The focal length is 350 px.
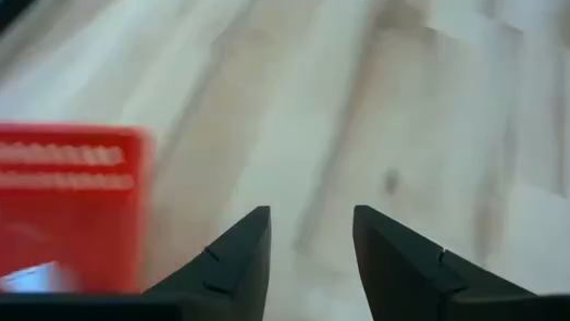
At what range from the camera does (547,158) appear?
0.867 ft

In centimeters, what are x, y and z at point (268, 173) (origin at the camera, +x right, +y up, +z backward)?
(-1.1, -0.8, -22.2)

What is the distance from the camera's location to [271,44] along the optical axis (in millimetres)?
264

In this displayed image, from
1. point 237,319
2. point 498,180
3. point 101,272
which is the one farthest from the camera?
point 498,180

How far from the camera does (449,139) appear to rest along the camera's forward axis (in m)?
0.256

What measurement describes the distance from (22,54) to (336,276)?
0.799 ft

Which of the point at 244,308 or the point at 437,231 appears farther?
the point at 437,231

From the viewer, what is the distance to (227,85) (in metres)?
0.243

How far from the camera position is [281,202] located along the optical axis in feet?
0.709

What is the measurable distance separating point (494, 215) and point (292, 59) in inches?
7.01

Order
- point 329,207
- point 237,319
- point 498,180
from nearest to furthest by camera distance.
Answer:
1. point 237,319
2. point 329,207
3. point 498,180

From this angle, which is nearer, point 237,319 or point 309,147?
point 237,319

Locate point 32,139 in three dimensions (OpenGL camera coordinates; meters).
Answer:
(-0.113, 0.009, -0.155)

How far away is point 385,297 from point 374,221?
0.061ft

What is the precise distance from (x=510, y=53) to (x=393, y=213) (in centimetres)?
19.6

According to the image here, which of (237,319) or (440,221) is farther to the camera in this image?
(440,221)

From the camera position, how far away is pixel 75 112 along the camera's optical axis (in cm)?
21.7

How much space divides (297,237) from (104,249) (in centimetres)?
10.6

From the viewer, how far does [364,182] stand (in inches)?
9.10

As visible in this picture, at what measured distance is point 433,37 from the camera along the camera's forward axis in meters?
0.296

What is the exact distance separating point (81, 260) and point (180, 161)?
7.4 cm

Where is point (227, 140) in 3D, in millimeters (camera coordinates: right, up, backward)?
(-37, 13, -226)

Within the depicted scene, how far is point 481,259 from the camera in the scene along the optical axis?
223 mm
